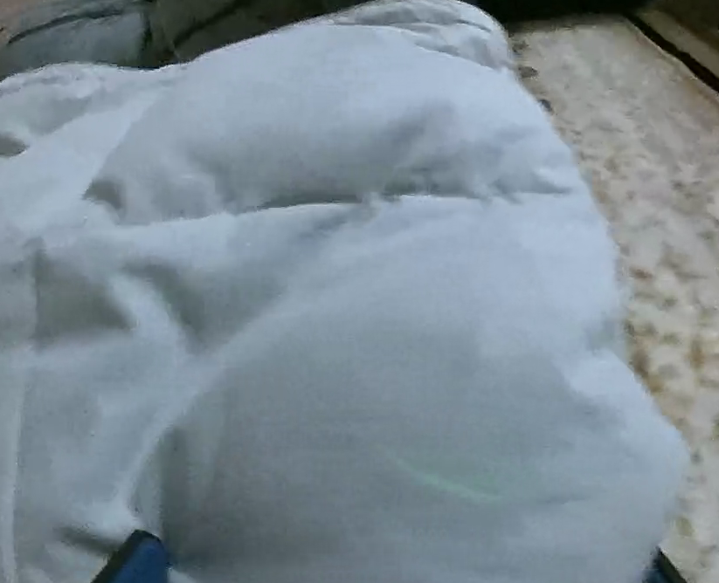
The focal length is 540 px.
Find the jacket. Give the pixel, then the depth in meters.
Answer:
(226,326), 0.112 meters

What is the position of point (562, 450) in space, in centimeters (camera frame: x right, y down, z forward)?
(3.5, 2.7, 8.5)

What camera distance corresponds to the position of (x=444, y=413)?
0.294 ft

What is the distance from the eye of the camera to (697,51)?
39.7 centimetres

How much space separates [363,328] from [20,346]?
3.36 inches

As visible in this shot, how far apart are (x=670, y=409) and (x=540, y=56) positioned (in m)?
0.442

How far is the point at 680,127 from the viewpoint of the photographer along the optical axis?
300 mm

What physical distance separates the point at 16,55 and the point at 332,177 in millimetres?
1203

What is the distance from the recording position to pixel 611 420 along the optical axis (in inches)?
3.44

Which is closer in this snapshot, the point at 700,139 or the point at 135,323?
the point at 135,323

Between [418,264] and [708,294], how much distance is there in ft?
0.516

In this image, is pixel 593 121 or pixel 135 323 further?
pixel 593 121

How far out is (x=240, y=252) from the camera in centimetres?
11.7

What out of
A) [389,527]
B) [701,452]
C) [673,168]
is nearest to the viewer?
[389,527]

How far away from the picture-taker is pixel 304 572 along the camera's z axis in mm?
84

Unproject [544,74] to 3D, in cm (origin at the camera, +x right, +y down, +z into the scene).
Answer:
(16.3, -20.2, 44.2)

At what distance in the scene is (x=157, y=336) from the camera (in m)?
0.113

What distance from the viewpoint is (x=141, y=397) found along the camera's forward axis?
0.108 metres
